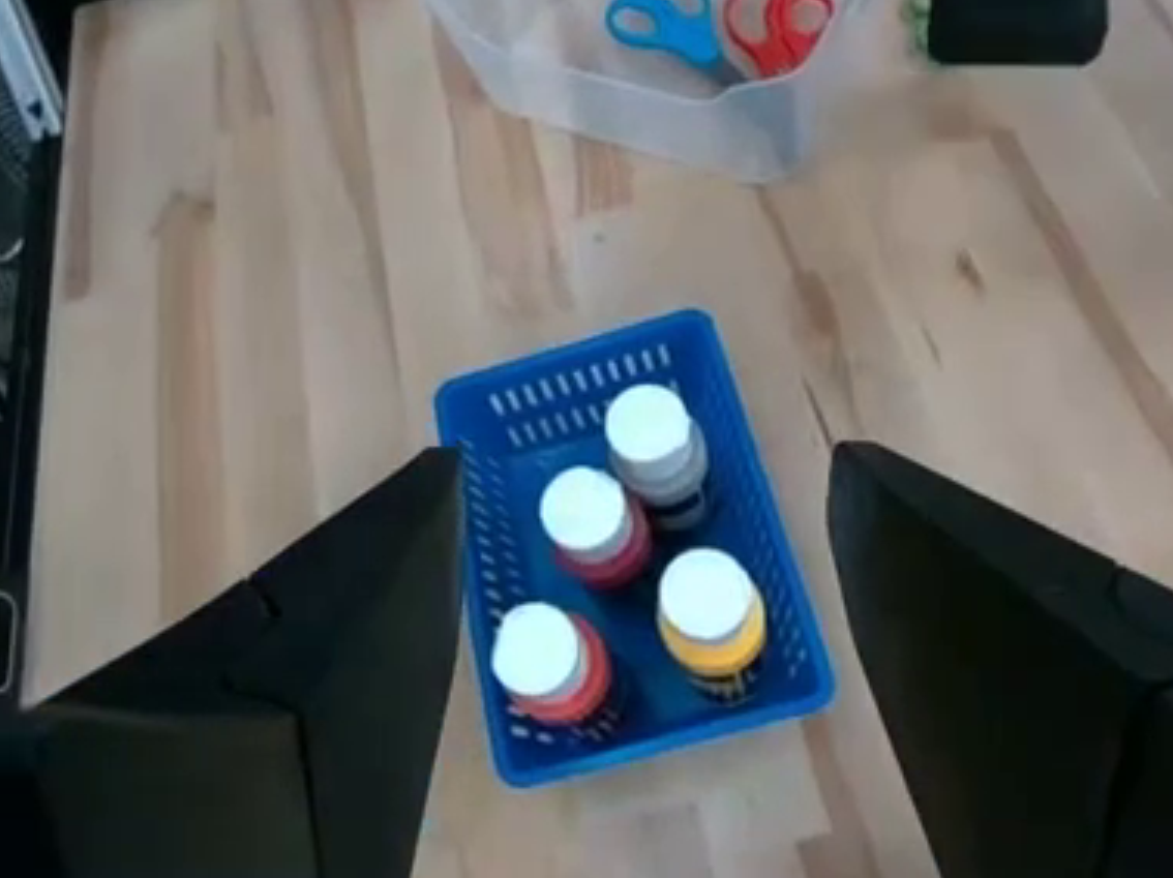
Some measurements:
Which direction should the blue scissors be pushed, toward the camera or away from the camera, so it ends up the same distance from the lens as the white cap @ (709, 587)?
toward the camera
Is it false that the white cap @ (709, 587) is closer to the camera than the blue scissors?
no
